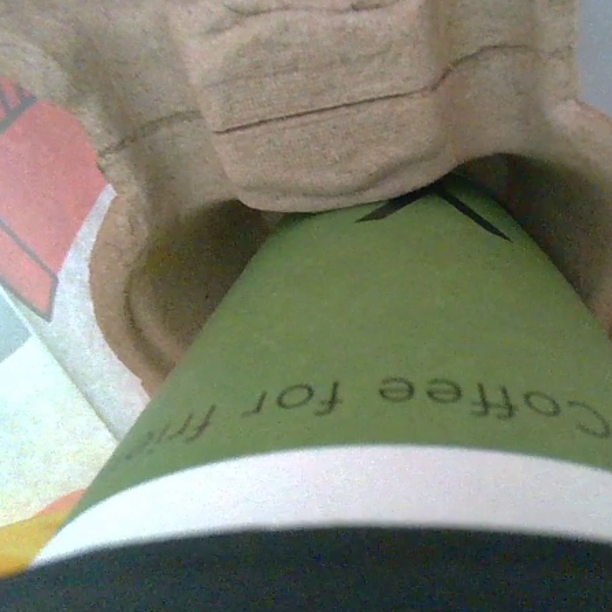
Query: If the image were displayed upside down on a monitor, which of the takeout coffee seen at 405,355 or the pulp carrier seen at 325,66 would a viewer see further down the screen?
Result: The pulp carrier.
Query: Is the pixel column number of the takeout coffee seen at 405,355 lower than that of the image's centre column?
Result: No.
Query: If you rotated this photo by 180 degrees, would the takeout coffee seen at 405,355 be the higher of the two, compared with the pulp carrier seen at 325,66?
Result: Yes.
